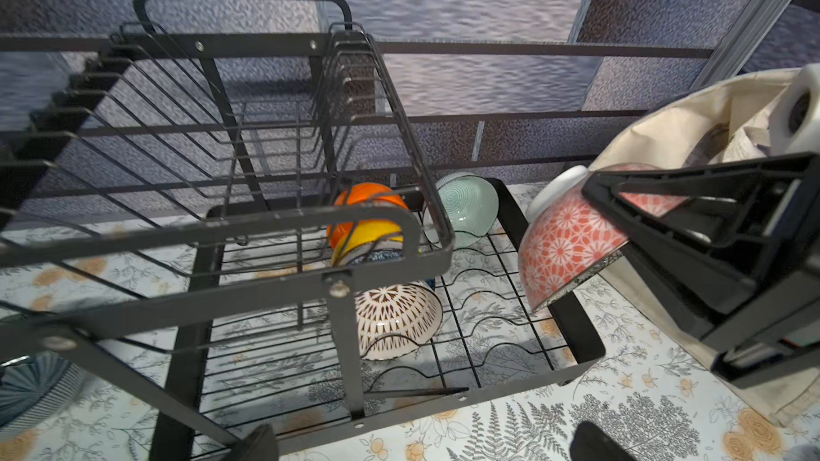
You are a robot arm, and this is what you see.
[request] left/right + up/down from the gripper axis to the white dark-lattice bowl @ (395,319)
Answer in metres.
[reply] Left: 0.030 meters, down: 0.127 meters
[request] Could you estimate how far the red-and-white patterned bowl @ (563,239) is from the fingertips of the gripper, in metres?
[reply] 0.113 meters
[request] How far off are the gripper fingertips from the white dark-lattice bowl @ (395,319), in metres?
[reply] 0.264 meters
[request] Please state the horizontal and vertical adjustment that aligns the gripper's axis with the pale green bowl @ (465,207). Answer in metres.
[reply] Right: 0.064 meters, down: 0.039 meters
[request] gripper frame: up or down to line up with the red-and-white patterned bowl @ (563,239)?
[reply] Up
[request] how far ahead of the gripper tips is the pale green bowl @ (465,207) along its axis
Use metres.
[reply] 0.356 meters
